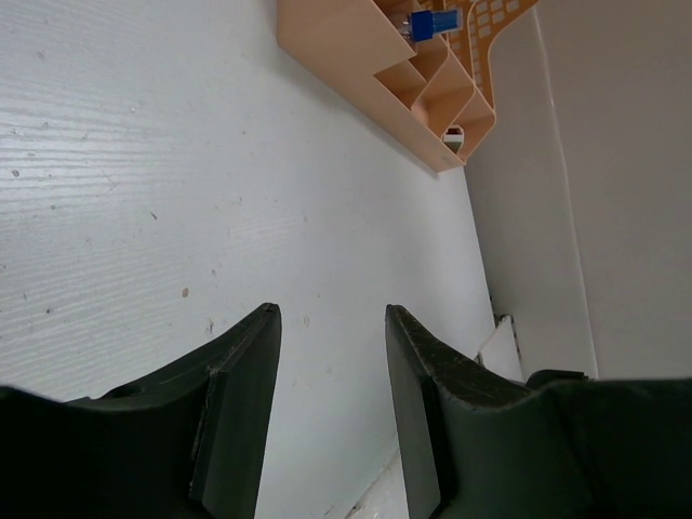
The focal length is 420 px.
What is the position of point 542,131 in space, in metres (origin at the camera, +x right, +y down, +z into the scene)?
(0.323, -0.224, 0.703)

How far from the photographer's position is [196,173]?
0.873ft

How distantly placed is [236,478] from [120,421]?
5.3 cm

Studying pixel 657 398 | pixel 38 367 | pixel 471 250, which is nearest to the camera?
pixel 657 398

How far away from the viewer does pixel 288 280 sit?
32.1 cm

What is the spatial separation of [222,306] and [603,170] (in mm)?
654

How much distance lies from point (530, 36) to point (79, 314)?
75.6 cm

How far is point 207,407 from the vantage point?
7.2cm

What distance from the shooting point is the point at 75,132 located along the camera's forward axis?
0.21 m

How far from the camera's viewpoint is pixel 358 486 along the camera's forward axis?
1.168ft

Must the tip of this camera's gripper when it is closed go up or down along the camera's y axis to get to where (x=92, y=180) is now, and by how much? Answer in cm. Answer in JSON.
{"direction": "up", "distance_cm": 6.0}

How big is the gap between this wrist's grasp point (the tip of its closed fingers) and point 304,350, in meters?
0.18

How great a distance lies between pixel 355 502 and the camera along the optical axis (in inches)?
13.73

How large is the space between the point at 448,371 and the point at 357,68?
354 mm

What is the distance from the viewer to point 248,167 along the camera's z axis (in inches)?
11.95

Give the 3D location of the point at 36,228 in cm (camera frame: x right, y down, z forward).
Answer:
(-14.2, -1.7, 19.0)

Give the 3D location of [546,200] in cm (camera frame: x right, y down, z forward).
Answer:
(33.8, -11.1, 72.1)

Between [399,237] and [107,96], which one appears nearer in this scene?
[107,96]

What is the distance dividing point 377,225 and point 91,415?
0.41m

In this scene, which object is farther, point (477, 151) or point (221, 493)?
point (477, 151)

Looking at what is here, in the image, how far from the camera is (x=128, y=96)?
235 millimetres

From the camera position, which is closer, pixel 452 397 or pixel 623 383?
pixel 623 383

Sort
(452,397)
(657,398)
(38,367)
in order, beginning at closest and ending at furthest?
1. (657,398)
2. (452,397)
3. (38,367)

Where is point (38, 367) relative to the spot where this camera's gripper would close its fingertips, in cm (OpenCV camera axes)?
(-13.0, 2.8, 3.4)

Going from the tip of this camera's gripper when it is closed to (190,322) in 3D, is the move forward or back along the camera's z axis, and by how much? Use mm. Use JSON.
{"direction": "forward", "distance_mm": 99}

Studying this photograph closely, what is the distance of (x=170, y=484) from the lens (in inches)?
2.45
